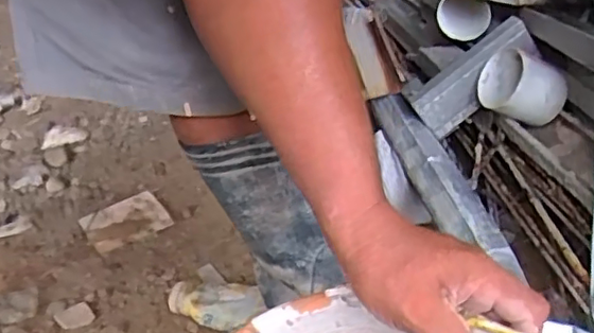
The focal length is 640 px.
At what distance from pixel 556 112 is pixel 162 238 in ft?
1.994

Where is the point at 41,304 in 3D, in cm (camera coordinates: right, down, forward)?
(-32.5, 17.8, 86.4)

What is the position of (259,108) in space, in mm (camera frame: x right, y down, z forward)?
(-24, -37, 414)

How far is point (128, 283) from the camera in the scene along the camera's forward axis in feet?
2.942

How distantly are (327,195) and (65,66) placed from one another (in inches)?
10.18

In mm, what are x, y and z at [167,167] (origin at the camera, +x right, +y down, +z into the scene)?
(-223, 1, 1135)

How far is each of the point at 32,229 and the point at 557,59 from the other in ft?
2.756

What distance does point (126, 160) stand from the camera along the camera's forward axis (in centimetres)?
116.9

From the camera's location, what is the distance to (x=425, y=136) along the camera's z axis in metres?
0.946

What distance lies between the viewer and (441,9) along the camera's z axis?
1058 millimetres

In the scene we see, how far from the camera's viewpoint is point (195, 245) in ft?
3.121

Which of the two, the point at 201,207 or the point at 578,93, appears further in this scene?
the point at 201,207

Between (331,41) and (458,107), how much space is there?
0.592 meters

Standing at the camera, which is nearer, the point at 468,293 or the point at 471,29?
the point at 468,293

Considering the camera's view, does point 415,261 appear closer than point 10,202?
Yes

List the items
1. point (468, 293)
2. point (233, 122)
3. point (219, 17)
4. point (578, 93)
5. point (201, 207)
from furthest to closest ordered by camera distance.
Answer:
point (201, 207)
point (578, 93)
point (233, 122)
point (219, 17)
point (468, 293)

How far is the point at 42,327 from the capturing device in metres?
0.834

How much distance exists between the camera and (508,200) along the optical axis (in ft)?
2.958

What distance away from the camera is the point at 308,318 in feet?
1.492

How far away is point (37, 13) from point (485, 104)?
0.624 m

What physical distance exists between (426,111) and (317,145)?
23.32 inches

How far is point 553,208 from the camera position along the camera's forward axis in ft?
2.736

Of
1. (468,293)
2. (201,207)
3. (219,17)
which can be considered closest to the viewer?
(468,293)
